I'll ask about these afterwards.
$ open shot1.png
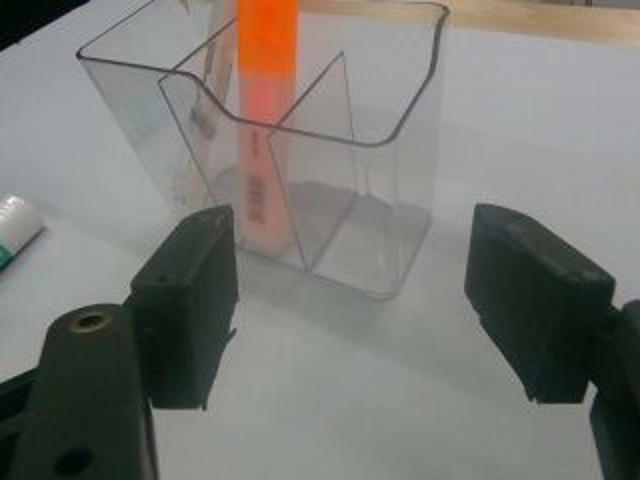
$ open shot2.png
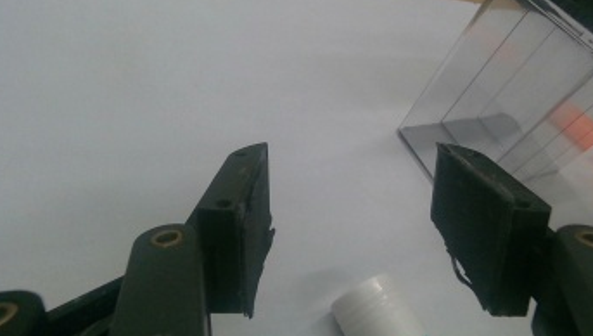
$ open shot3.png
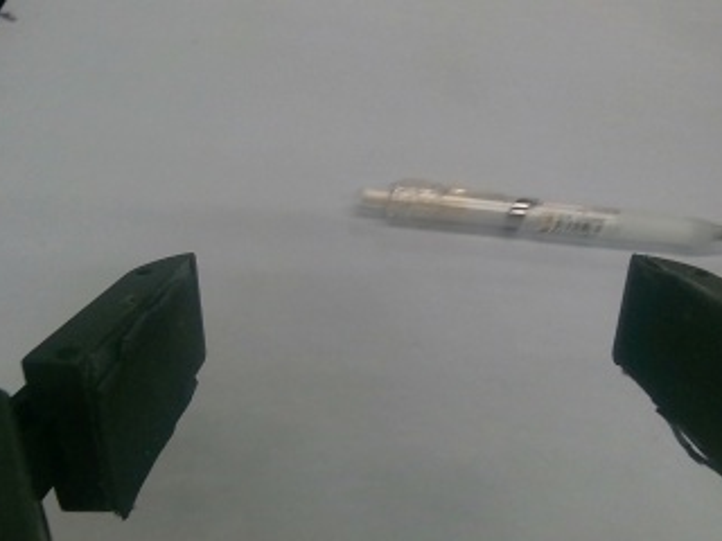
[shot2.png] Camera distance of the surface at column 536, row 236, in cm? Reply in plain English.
The surface at column 536, row 236 sits about 6.1 centimetres away.

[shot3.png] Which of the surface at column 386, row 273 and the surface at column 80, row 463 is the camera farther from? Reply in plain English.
Probably the surface at column 386, row 273.

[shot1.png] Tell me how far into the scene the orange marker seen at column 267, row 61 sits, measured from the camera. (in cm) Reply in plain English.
About 17.1 centimetres.

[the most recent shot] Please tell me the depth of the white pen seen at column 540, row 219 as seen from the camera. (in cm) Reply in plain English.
I'd say 18.3 centimetres.

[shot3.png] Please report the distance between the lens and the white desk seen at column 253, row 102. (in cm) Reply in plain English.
Somewhere near 19.9 centimetres.

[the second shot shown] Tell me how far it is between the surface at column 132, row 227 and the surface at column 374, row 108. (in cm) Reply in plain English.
That's roughly 16.5 centimetres.

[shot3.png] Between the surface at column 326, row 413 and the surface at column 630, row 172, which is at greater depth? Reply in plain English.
Probably the surface at column 630, row 172.

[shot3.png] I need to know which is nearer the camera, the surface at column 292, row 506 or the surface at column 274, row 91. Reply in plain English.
The surface at column 292, row 506.

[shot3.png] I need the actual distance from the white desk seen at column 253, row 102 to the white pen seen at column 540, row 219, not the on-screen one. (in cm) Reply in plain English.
12.2 centimetres or so.

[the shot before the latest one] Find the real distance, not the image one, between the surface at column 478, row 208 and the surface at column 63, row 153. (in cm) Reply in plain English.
Best guess: 15.8 centimetres.

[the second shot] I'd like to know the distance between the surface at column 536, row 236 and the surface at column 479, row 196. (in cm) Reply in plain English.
Roughly 1.3 centimetres.

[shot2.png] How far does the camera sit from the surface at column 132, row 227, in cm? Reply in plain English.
It's roughly 14.7 centimetres from the lens.

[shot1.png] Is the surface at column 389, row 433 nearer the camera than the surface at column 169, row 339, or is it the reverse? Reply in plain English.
The surface at column 169, row 339.

